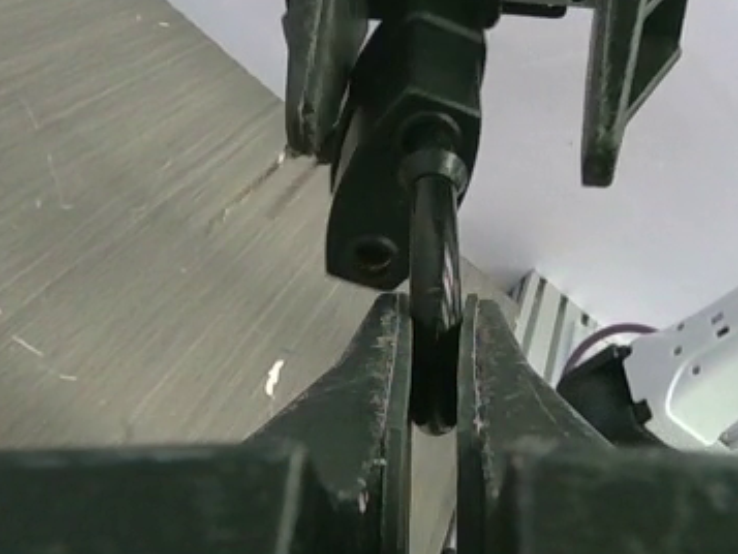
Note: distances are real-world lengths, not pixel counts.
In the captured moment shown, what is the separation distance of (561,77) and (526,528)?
72.9 cm

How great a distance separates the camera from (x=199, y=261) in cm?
55.8

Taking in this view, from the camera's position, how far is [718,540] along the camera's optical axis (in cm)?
3.2

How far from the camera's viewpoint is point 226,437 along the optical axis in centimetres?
48.2

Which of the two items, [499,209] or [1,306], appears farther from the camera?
[499,209]

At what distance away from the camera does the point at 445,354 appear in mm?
129

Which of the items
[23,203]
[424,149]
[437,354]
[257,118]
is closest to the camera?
[437,354]

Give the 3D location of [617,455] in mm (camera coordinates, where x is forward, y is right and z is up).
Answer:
(35, 11, -8)

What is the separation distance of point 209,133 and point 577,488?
64.6 centimetres

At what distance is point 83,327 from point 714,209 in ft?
1.838

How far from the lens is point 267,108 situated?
2.379 ft

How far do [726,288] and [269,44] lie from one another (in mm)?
506

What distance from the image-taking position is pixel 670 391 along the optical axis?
458mm

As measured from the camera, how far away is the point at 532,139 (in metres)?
0.758

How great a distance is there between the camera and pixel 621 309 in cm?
82.3

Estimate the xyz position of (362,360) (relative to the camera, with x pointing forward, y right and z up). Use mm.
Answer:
(109, -1, -11)

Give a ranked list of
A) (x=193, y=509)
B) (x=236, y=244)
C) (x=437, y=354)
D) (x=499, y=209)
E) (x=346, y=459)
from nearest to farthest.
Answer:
(x=193, y=509) → (x=346, y=459) → (x=437, y=354) → (x=236, y=244) → (x=499, y=209)

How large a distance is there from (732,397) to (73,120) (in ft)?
1.513

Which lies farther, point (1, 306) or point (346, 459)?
point (1, 306)

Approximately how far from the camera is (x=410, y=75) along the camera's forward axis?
0.178m

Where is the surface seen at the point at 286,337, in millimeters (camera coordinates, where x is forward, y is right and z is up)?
(560, -55, -40)

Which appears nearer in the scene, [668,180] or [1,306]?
[1,306]

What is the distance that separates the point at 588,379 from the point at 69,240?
1.082 feet
